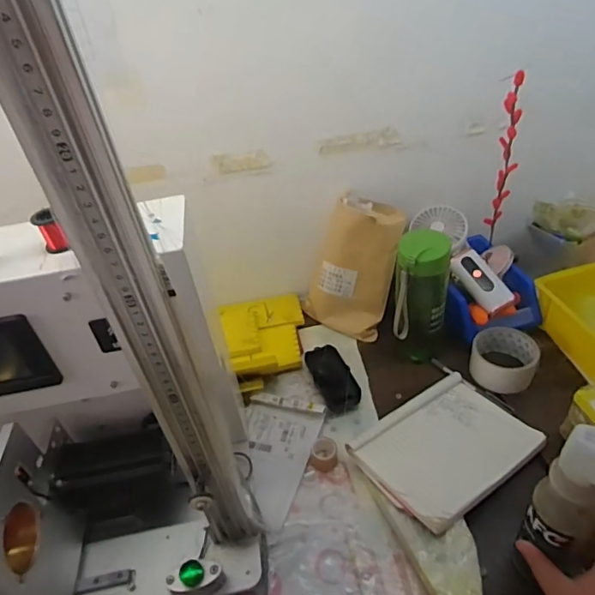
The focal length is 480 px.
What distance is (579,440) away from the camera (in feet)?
1.256

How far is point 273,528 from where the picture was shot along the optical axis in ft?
1.828

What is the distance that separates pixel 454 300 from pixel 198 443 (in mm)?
450

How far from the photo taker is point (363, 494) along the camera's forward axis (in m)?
0.578

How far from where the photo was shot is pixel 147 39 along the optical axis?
0.591m

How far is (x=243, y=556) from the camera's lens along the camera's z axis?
1.724 ft

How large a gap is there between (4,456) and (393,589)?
1.313 ft

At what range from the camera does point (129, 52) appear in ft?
1.935

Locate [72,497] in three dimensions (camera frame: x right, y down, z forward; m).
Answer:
(-0.245, 0.218, 0.524)

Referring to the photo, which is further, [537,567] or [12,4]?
[537,567]

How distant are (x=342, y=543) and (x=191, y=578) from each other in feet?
0.549

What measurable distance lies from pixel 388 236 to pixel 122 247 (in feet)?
1.532

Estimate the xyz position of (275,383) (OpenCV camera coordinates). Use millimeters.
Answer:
(-33, 129, 721)

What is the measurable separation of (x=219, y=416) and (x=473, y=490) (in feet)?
1.012

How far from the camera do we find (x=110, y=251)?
0.931 ft

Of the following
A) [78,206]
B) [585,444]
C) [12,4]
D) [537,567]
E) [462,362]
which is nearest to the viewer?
[12,4]

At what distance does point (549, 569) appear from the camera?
423 mm

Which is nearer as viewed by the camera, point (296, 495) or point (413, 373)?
point (296, 495)

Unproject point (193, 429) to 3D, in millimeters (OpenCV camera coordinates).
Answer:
(-87, 110, 400)

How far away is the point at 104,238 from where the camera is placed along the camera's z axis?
10.96 inches

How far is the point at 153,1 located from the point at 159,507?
61.2 centimetres

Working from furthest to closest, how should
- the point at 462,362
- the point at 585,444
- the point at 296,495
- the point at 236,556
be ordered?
the point at 462,362 > the point at 296,495 > the point at 236,556 > the point at 585,444
